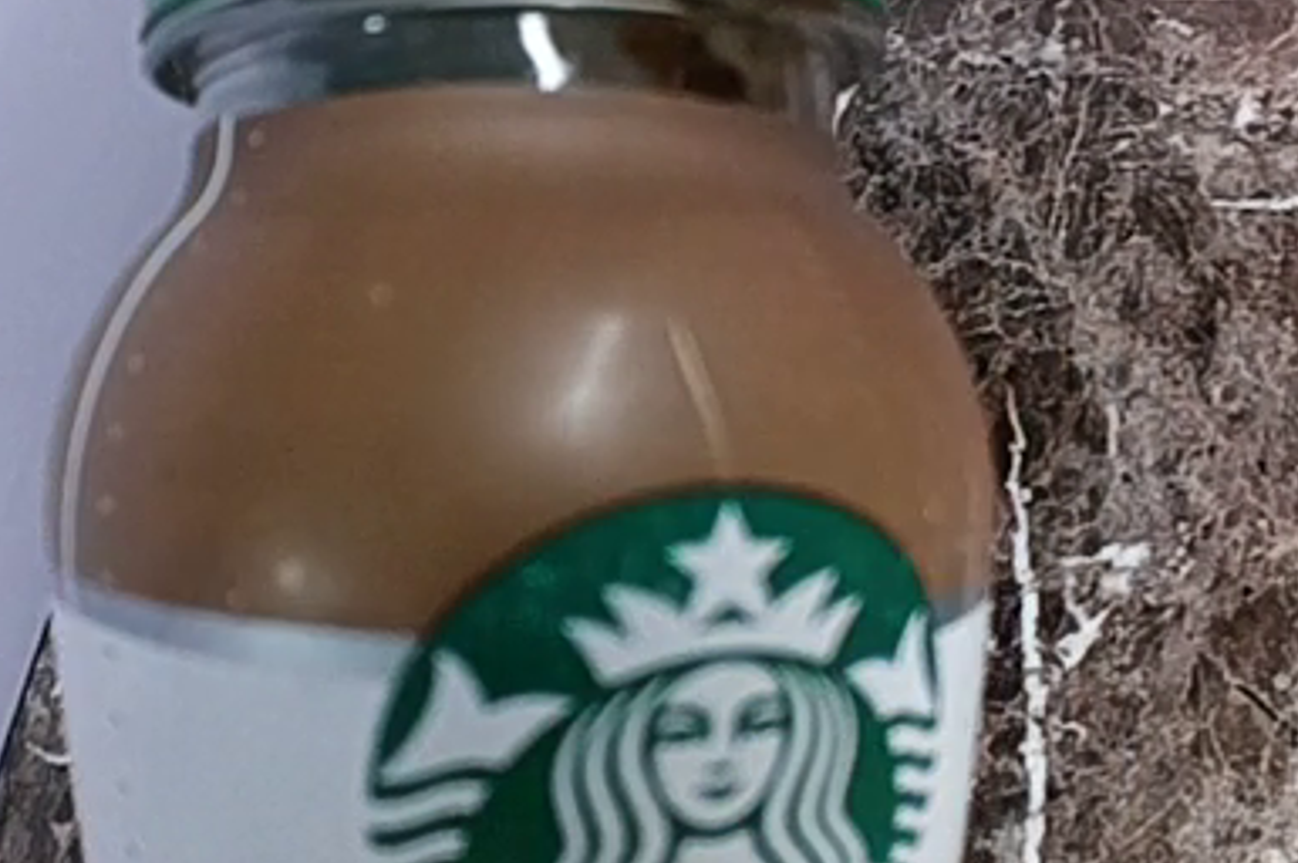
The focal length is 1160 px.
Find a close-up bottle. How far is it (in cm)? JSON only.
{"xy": [527, 517], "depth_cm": 5.0}
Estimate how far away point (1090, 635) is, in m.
0.307
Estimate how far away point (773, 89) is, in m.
0.062
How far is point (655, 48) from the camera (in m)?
0.059
